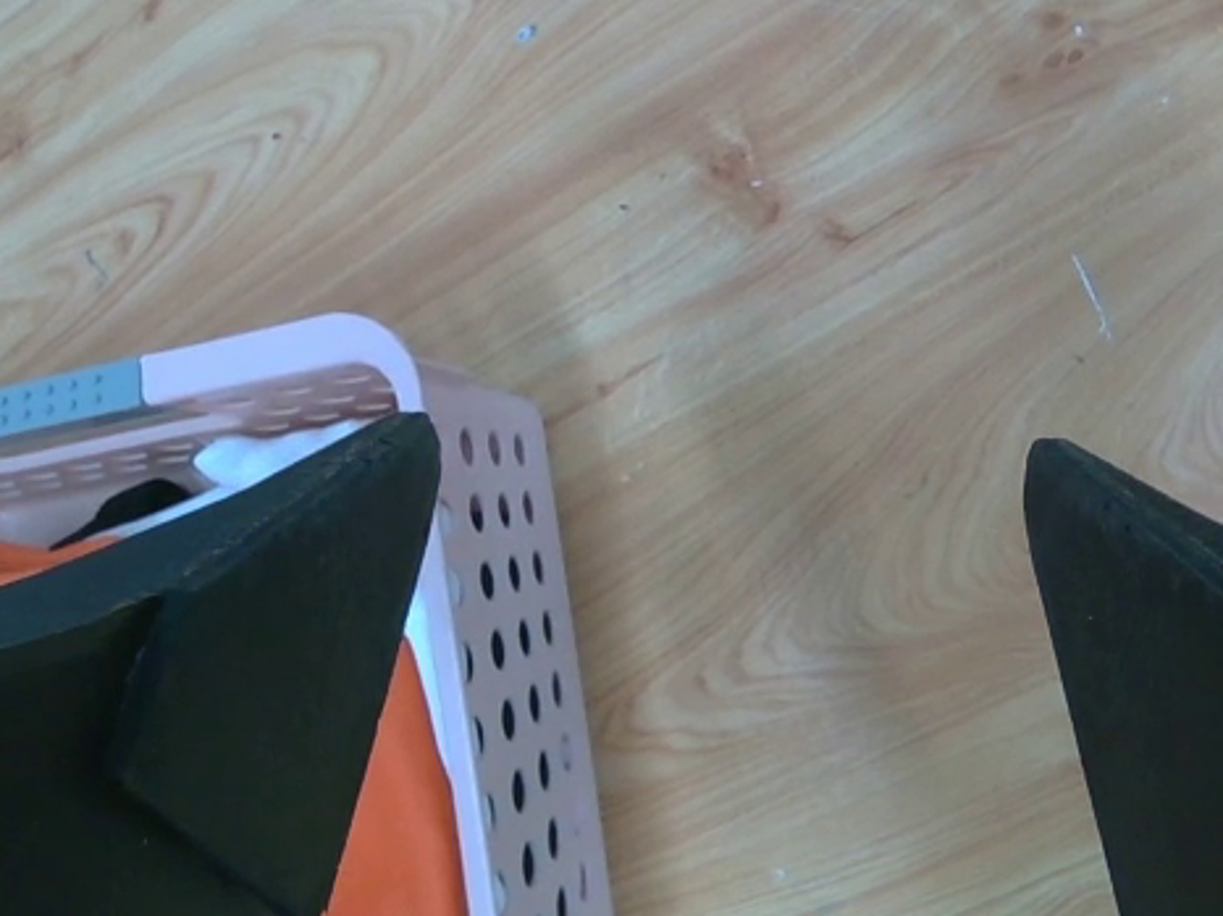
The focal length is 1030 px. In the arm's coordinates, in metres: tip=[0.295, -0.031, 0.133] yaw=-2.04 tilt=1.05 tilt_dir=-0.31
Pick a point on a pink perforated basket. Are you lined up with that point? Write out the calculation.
Pink perforated basket: pixel (11, 463)
Going straight down, the gripper lands at: (850, 469)
Offset right in the picture ≈ -0.199 m
Offset up in the picture ≈ -0.005 m
Picture right, in the arm's axes = (cos(yaw), sin(yaw)) = (cos(-2.04), sin(-2.04)) = (-0.452, -0.892)
Picture up, in the arm's axes = (-sin(yaw), cos(yaw)) = (0.892, -0.452)
Move = offset right · picture right + offset up · picture up = -0.199 · (-0.452, -0.892) + (-0.005) · (0.892, -0.452) = (0.085, 0.180) m
Goal = tip + move = (0.295, -0.031) + (0.085, 0.180) = (0.380, 0.149) m
Length of the move = √(0.085² + 0.180²) = 0.199 m
Lined up (within 0.02 m)? 0.199 ≥ 0.02, so no
